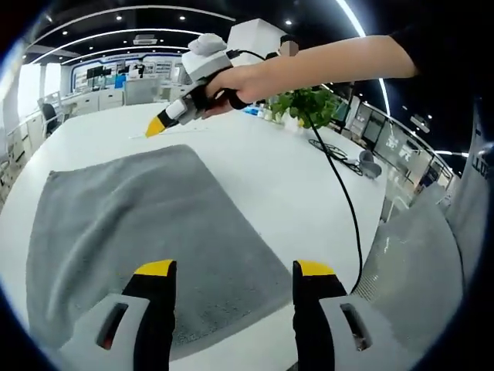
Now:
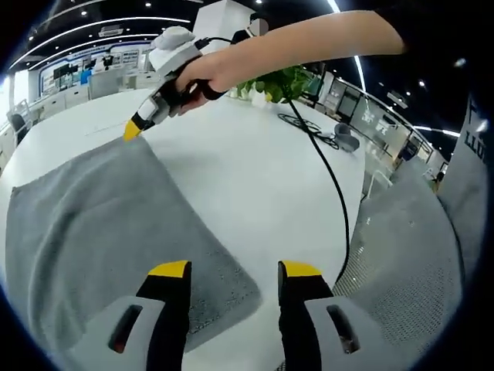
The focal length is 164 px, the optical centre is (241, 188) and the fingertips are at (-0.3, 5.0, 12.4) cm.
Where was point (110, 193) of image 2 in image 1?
[164, 194]
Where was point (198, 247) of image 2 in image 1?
[247, 246]
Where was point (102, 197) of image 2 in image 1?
[156, 197]
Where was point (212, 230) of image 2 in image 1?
[259, 233]
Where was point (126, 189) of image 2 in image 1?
[179, 192]
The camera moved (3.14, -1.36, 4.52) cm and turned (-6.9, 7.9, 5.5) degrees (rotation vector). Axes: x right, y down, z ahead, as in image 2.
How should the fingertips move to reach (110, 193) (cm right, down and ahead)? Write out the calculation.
Match in image 1: (164, 194)
Lens distortion: too large to triangulate
Depth: about 17.6 cm
Right of the camera: about -18.2 cm
Down from the camera: about 0.8 cm
From the fingertips = (right, down, depth) - fingertips = (-18.2, 0.8, 17.6) - (-0.3, 5.0, 12.4) = (-17.9, -4.2, 5.2) cm
Would the fingertips close on that exact spot? no
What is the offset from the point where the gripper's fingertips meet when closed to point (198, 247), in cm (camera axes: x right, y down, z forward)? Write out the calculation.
Match in image 1: (247, 246)
Lens distortion: too large to triangulate
Depth: about 16.0 cm
Right of the camera: about -4.4 cm
Down from the camera: about 6.2 cm
From the fingertips = (right, down, depth) - fingertips = (-4.4, 6.2, 16.0) - (-0.3, 5.0, 12.4) = (-4.1, 1.2, 3.6) cm
Would the fingertips close on that exact spot? no
